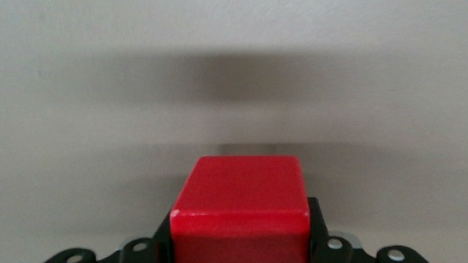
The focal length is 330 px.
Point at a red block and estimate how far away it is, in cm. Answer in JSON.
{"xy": [240, 213], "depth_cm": 11.7}
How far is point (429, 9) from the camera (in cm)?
17.7
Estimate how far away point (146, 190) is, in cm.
19.6
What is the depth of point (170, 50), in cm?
18.0
